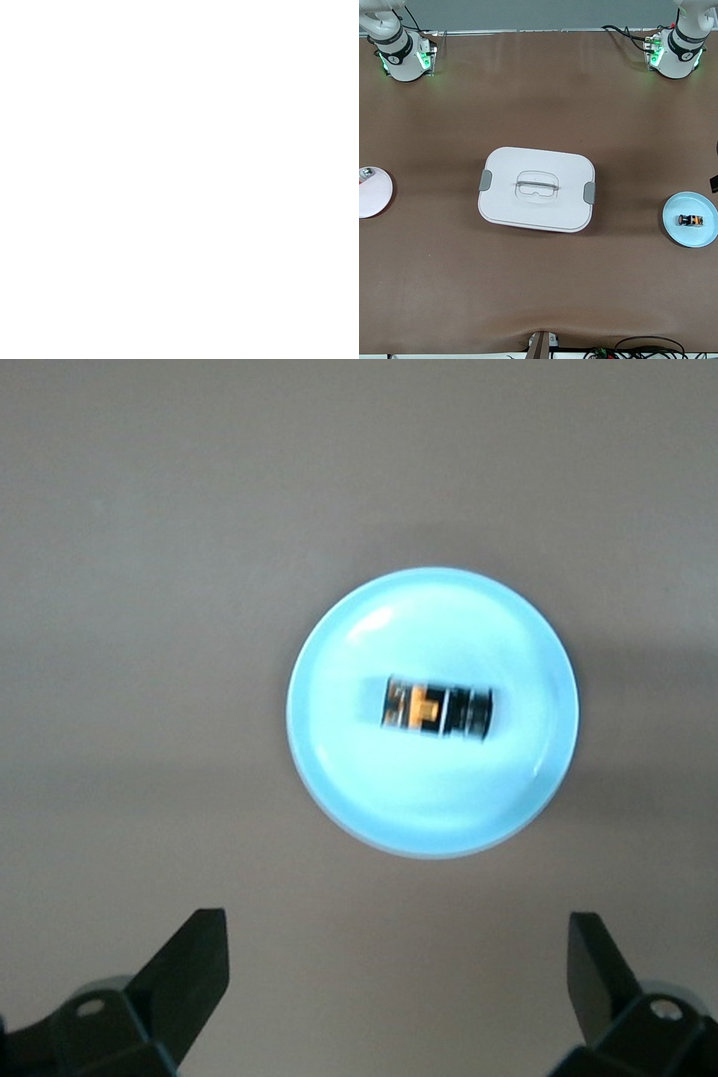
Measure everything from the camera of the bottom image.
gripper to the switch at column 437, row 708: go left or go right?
right

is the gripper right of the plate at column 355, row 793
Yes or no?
yes

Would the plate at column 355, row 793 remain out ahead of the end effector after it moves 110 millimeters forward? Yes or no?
yes

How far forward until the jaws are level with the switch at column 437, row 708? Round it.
8 inches

